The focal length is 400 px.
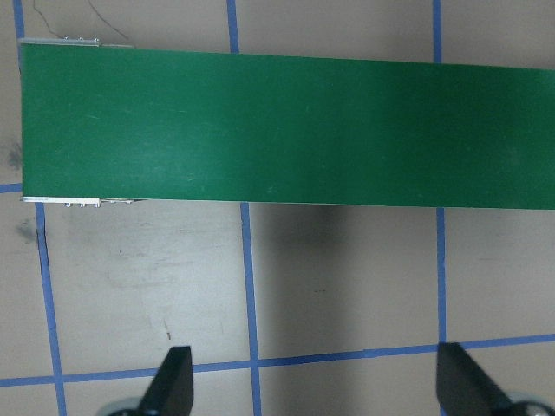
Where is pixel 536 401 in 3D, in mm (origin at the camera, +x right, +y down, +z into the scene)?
(338, 258, 528)

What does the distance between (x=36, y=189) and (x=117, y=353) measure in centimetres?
22.3

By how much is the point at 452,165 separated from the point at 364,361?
26.7 centimetres

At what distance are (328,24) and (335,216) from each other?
0.228 m

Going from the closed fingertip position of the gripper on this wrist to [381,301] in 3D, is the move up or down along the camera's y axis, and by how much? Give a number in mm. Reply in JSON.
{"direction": "down", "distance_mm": 60}

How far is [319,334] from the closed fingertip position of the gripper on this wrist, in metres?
0.360

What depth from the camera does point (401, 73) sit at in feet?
1.369

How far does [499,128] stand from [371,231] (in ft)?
0.591

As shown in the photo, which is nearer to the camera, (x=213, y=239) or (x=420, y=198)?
(x=420, y=198)

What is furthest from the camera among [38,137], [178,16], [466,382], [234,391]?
[234,391]

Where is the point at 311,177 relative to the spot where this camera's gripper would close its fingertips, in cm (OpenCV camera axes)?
(2.0, -9.0, 25.5)

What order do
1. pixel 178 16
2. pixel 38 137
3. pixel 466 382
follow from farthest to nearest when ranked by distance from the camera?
1. pixel 178 16
2. pixel 38 137
3. pixel 466 382

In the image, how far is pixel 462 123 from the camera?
16.69 inches

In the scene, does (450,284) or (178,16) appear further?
(450,284)

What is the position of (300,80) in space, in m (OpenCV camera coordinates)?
(0.020, -0.131, 0.412)

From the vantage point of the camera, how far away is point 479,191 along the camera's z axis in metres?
0.427

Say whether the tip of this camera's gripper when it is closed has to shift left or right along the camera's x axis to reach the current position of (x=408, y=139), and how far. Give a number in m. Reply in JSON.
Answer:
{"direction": "right", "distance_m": 0.121}

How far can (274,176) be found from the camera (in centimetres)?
41.3

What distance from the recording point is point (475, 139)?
425 mm

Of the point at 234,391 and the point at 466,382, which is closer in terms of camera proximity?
the point at 466,382

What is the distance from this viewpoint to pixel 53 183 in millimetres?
399

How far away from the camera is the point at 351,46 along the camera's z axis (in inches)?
18.82

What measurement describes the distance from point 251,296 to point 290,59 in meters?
0.279

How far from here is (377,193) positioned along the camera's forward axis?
16.57 inches

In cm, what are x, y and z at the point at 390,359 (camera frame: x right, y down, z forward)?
(14.0, 19.4, 51.2)

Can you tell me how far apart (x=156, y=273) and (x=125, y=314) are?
63 millimetres

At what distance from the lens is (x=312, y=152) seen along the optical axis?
41.6 centimetres
